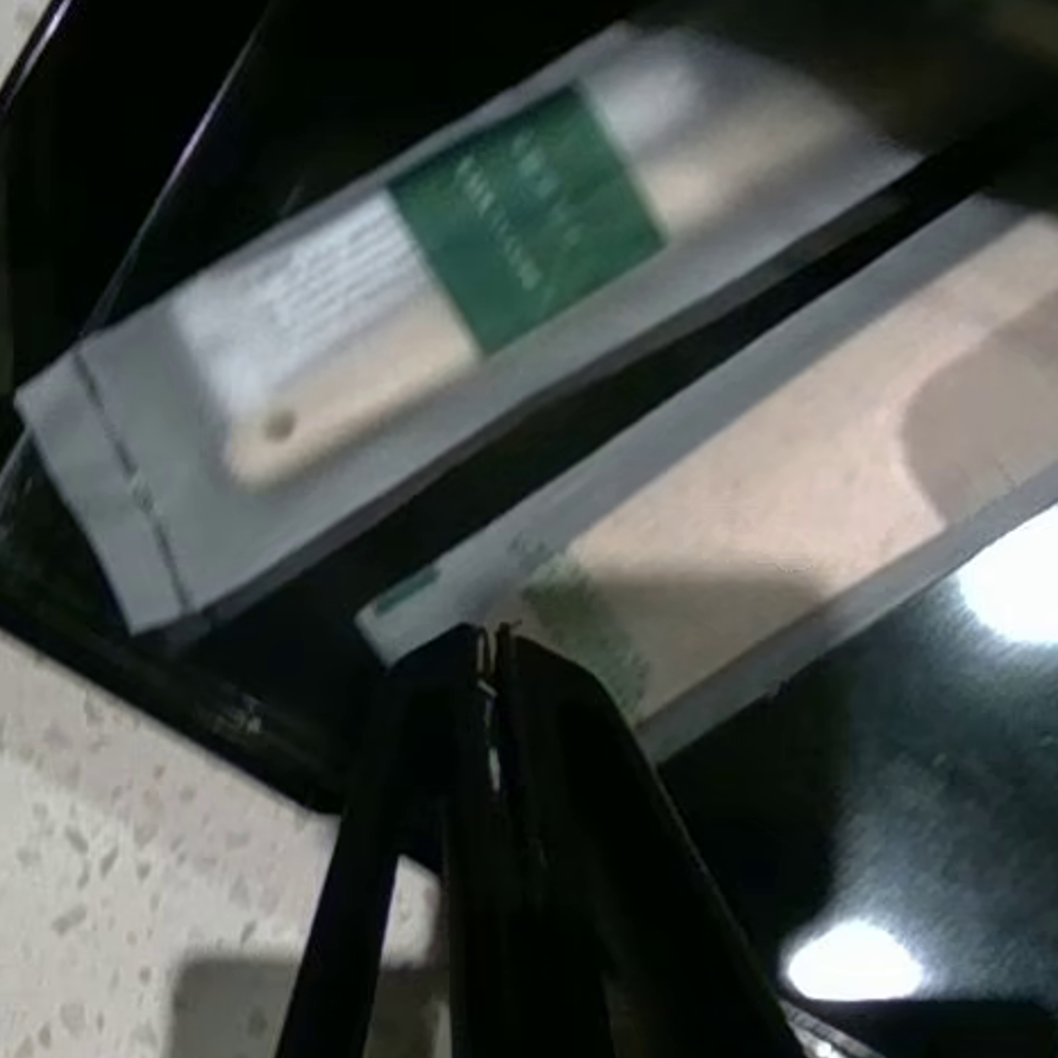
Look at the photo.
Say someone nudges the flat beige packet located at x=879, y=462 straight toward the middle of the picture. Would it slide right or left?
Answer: left
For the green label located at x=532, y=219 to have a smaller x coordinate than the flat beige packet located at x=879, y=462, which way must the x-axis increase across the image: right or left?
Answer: right
